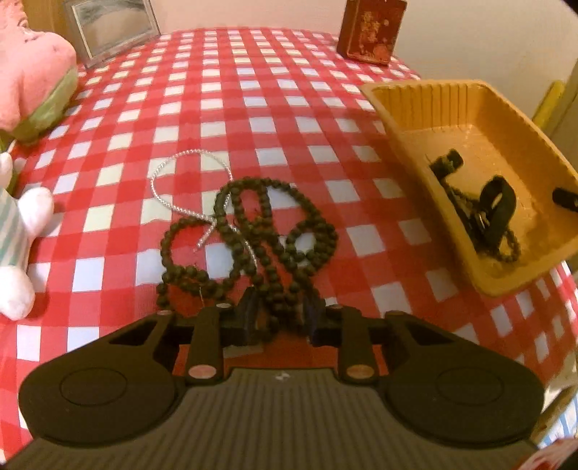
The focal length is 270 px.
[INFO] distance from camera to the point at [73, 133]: 9.9 in
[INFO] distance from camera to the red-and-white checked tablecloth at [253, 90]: 13.0 in
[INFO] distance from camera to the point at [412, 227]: 8.7 in
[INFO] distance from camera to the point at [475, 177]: 10.1 in
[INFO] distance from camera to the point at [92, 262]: 6.5 in
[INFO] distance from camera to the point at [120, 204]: 7.8 in
